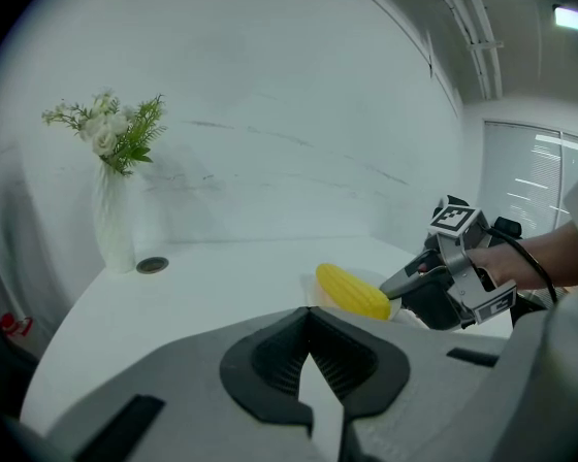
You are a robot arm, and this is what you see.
Input: Where along the depth axis is the corn near (353,291), counting from the camera?
a) 22 cm
b) 11 cm
c) 6 cm
d) 42 cm
Output: a
Input: How far is point (359,188) from me, looking through this camera?
a) 106 cm
b) 60 cm
Output: b
Input: Camera distance of point (234,309)?
a) 5 cm
b) 9 cm
c) 22 cm
d) 14 cm
Output: c
Input: Camera-to-point (421,268) range?
a) 35 cm
b) 136 cm
c) 69 cm
d) 18 cm
Output: d
